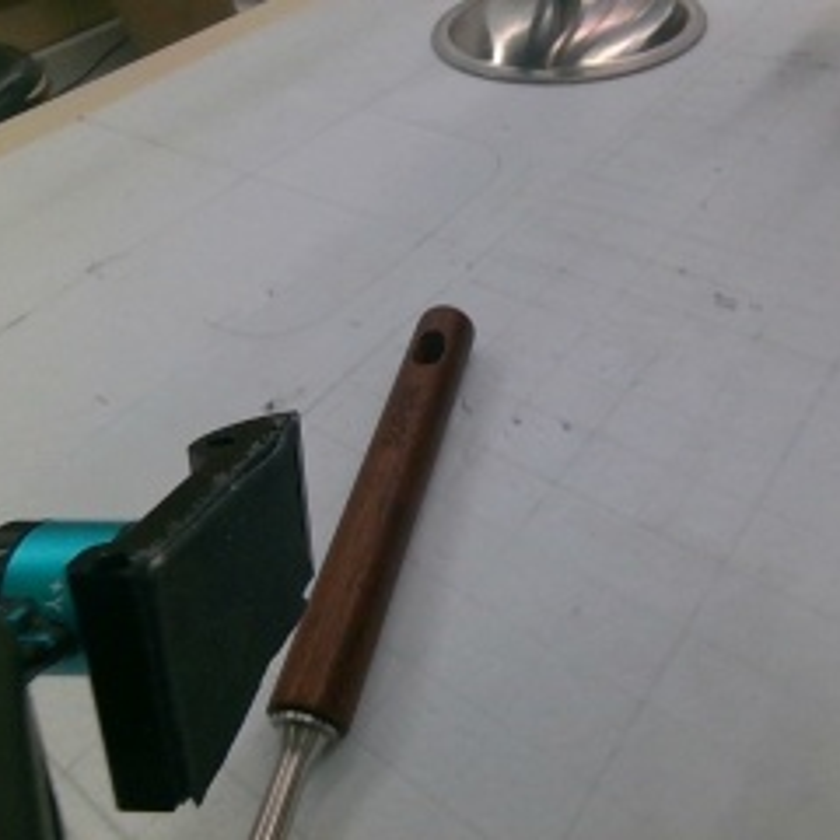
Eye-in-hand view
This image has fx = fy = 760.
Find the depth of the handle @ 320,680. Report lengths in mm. Depth: 153 millimeters.
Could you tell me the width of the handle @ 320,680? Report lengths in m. About 0.016 meters across.
